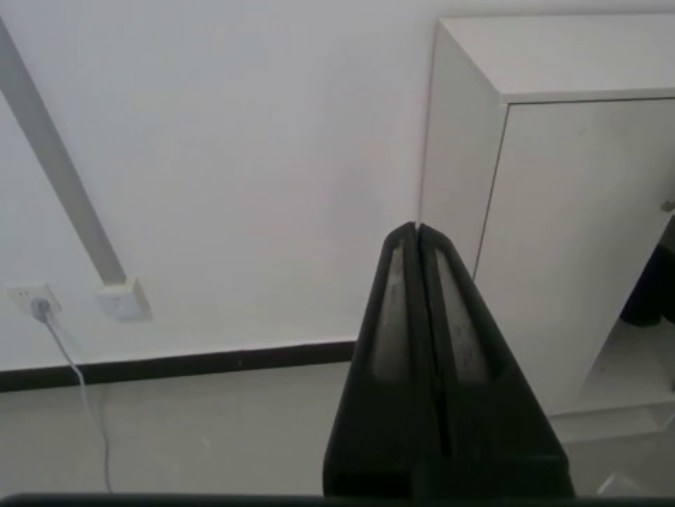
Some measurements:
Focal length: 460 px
viewer distance to pixel [333, 282]: 107.5 centimetres
pixel [333, 282] to pixel [234, 309] dist: 24.8 centimetres
pixel [113, 104] distance from lens: 77.0 centimetres
3D dist pixel [563, 21] to pixel [411, 90]: 25.2 centimetres
depth at pixel [563, 21]: 65.9 centimetres
pixel [234, 309] camera depth: 111.5 centimetres
